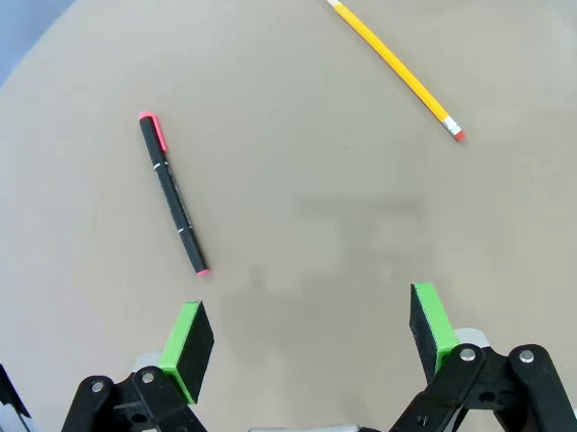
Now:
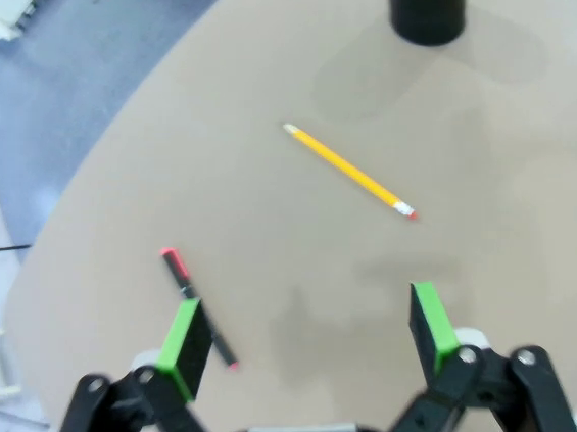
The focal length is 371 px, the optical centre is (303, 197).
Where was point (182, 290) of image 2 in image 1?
[156, 166]
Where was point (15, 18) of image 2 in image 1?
out of view
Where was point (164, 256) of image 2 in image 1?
[142, 122]
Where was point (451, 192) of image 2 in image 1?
[506, 121]
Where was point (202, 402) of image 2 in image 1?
[154, 312]
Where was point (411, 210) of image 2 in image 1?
[458, 129]
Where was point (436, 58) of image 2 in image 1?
out of view
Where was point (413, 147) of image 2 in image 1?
[472, 60]
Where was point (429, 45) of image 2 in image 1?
out of view
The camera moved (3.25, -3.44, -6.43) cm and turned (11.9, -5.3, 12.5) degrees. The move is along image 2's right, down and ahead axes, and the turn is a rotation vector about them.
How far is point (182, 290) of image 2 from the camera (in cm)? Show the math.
Same point in image 1: (156, 166)
Lens distortion: too large to triangulate
Depth by eye ≈ 33.2 cm
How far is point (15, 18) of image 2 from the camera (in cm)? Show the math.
Same point in image 1: out of view, so can't triangulate
Depth by eye ≈ 249.9 cm
